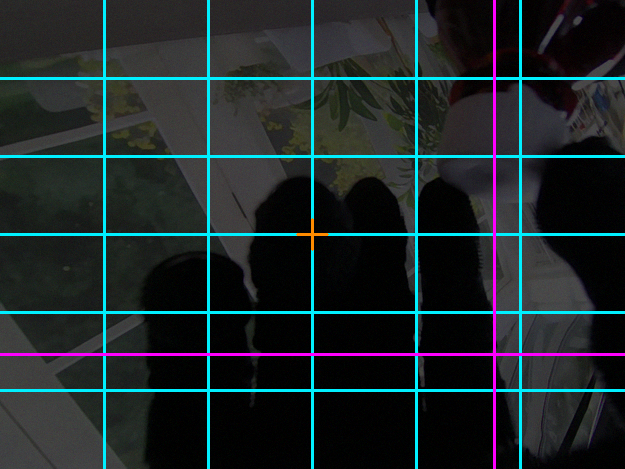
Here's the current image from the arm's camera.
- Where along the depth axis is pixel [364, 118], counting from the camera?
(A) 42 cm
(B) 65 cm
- (B)
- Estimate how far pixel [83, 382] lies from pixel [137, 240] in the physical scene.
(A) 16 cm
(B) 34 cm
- (A)
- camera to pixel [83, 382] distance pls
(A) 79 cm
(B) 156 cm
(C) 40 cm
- (C)
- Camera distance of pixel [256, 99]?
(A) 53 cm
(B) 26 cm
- (A)
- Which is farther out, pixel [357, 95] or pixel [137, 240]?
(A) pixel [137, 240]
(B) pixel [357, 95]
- (B)
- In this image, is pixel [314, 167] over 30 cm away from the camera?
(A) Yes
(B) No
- (A)
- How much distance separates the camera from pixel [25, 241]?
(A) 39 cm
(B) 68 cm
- (A)
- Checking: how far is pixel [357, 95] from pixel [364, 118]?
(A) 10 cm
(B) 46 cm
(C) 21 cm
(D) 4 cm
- (D)
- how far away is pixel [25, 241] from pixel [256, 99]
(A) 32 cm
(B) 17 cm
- (A)
